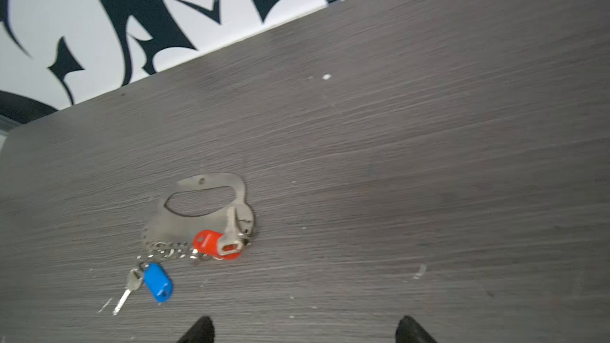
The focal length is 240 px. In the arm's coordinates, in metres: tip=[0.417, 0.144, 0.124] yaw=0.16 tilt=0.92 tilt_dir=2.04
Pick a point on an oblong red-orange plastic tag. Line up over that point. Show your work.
Oblong red-orange plastic tag: pixel (207, 242)
Spot straight below the gripper: (356, 313)
Gap right in the image ≈ -0.133 m
Gap up in the image ≈ 0.059 m
Image right, in the arm's axes = (cos(yaw), sin(yaw)) = (cos(0.16), sin(0.16)) = (0.987, 0.159)
Image up, in the arm's axes = (-sin(yaw), cos(yaw)) = (-0.159, 0.987)
Move = gap right × image right + gap up × image up = -0.133 × (0.987, 0.159) + 0.059 × (-0.159, 0.987) = (-0.141, 0.037) m
Target = tip + move = (0.417, 0.144) + (-0.141, 0.037) = (0.276, 0.181) m
Length of the move = √((-0.141)² + 0.037²) = 0.146 m
Lined up before moving (within 0.02 m)? 0.146 ≥ 0.02, so no
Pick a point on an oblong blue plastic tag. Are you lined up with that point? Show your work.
Oblong blue plastic tag: pixel (157, 283)
Spot straight below the gripper: (356, 313)
Gap right in the image ≈ -0.210 m
Gap up in the image ≈ 0.028 m
Image right, in the arm's axes = (cos(yaw), sin(yaw)) = (cos(0.16), sin(0.16)) = (0.987, 0.159)
Image up, in the arm's axes = (-sin(yaw), cos(yaw)) = (-0.159, 0.987)
Move = gap right × image right + gap up × image up = -0.210 × (0.987, 0.159) + 0.028 × (-0.159, 0.987) = (-0.212, -0.006) m
Target = tip + move = (0.417, 0.144) + (-0.212, -0.006) = (0.205, 0.138) m
Length of the move = √((-0.212)² + (-0.006)²) = 0.212 m
Lined up (within 0.02 m)? 0.212 ≥ 0.02, so no
